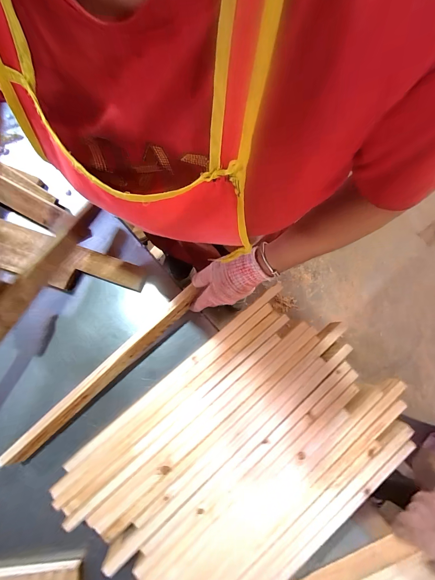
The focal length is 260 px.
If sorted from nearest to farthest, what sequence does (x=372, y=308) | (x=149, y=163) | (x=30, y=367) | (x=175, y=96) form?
(x=175, y=96)
(x=149, y=163)
(x=30, y=367)
(x=372, y=308)

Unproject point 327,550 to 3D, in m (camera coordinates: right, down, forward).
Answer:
(0.196, 0.465, 0.456)

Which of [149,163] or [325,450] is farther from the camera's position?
[325,450]

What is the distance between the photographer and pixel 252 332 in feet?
1.618

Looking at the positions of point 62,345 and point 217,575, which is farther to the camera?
point 62,345

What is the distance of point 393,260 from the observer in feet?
4.521

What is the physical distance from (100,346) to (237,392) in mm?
298

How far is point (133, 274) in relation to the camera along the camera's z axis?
54.1 centimetres

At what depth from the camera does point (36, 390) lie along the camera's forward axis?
512 mm

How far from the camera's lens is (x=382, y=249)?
1.381 metres

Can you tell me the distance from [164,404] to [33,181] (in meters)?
0.562

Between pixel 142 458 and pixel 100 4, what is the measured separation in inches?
21.62

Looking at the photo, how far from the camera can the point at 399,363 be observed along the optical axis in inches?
51.37

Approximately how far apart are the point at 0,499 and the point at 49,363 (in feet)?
0.846

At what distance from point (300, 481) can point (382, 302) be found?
1.251 meters

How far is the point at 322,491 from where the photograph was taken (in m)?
0.446

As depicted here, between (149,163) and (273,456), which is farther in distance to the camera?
(273,456)

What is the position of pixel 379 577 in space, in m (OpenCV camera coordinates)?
(0.264, 0.468, 0.417)

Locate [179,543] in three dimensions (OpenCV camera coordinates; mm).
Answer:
(-63, 418, 421)

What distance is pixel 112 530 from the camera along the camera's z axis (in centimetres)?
41.8

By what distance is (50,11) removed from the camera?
0.149 metres

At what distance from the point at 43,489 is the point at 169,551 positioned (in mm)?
276

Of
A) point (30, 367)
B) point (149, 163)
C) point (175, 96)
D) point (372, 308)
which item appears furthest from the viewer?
point (372, 308)
